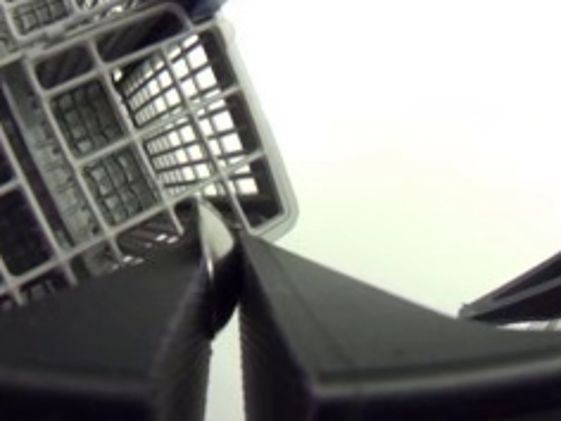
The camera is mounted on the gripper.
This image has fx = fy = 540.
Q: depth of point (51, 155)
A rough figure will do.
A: It's about 12 centimeters away.
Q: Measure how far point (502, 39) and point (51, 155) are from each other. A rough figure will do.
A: approx 37 centimeters
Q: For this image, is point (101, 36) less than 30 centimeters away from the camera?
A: yes
